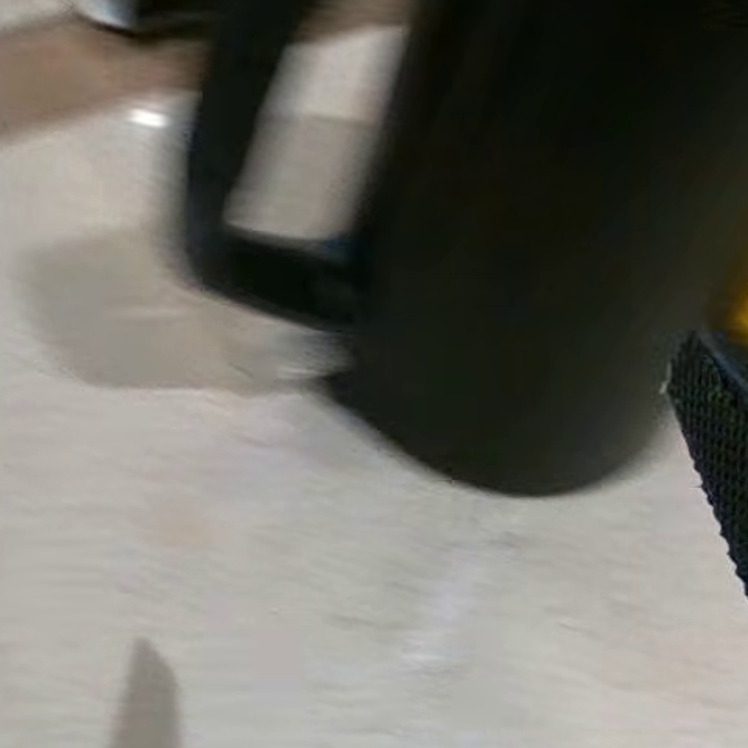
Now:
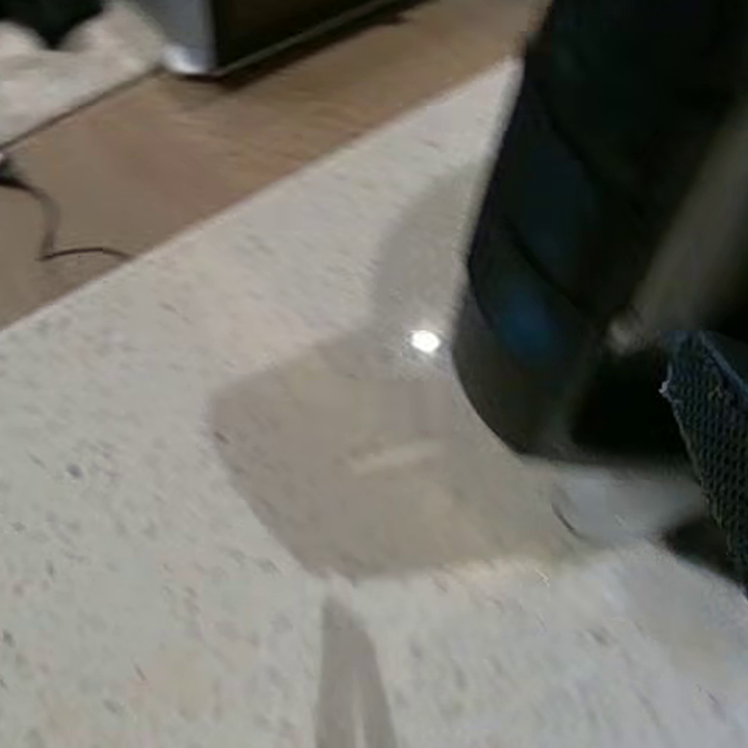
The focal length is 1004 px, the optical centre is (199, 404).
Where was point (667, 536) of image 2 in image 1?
[318, 387]
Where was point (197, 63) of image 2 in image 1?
[116, 16]
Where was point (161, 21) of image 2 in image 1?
out of view
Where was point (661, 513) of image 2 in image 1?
[318, 372]
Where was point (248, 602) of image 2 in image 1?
[18, 389]
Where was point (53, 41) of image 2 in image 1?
out of view
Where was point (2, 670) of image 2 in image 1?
out of view
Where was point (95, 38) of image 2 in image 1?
out of view
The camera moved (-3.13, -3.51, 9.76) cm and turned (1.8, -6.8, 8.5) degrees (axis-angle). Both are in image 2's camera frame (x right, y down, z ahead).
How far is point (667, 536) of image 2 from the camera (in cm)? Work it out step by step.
Same point in image 1: (318, 387)
Lens distortion: small
Without the rotation = (318, 387) rotated by (-1.8, 6.8, -8.5) degrees = (439, 392)
Shift in x = 439 - 667 = -228 px
Pixels from centre = 439 - 199 = 240 px
Depth = (focal length × move right - pixels from centre × move ahead) / shift = (1004 × (-3.13) - 240 × 9.76) / (-228) = (-3142.52 - 2342.4) / (-228) = -5484.92 / (-228) = 24.1 cm
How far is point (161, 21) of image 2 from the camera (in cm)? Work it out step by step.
Same point in image 1: out of view, so can't triangulate
Depth by eye ≈ 169.4 cm
